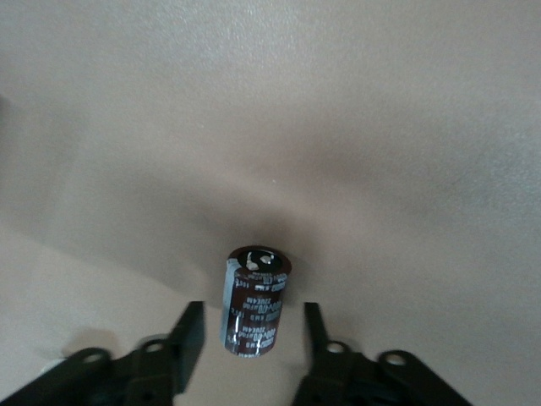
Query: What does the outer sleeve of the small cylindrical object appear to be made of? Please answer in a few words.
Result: Shiny plastic.
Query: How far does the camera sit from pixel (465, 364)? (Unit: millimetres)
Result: That's 172 millimeters.
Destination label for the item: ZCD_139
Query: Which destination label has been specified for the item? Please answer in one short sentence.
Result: The specified destination label is ZCD_139.
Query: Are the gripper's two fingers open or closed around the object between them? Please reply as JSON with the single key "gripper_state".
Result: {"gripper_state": "open"}
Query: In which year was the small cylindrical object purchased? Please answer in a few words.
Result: Cannot be determined from the photo.
